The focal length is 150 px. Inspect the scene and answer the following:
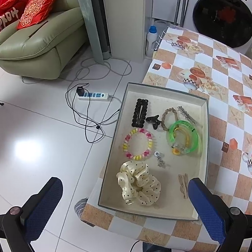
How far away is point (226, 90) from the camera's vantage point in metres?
0.398

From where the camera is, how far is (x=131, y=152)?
0.328 metres

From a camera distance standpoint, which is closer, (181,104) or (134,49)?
(181,104)

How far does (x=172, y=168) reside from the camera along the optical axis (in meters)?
0.313

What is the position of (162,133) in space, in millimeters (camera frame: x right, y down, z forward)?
(86, 17, 345)

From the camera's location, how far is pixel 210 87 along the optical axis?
402mm

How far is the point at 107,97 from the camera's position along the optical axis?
1.038m

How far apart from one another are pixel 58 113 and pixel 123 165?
913 millimetres

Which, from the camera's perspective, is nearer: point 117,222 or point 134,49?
point 117,222

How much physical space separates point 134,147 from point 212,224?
27.2 centimetres

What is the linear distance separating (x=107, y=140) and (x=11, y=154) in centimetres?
79.5

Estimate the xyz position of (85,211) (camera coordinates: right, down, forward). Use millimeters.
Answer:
(-89, 186, 284)

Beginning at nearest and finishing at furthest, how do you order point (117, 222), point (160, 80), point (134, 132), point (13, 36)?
point (117, 222)
point (134, 132)
point (160, 80)
point (13, 36)

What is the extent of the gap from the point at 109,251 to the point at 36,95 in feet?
4.213

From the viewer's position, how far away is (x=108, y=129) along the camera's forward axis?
3.194ft

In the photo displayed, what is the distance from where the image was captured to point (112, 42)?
1069mm

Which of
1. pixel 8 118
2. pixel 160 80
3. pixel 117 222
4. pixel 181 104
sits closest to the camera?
pixel 117 222

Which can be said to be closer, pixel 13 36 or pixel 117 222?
pixel 117 222

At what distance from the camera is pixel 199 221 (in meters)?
0.265

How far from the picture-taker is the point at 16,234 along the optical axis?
0.136 feet

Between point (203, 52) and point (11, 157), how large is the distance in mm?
1362

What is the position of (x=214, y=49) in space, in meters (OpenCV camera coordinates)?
(0.349, -0.307, 0.468)

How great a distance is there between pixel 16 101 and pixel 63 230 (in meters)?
1.144
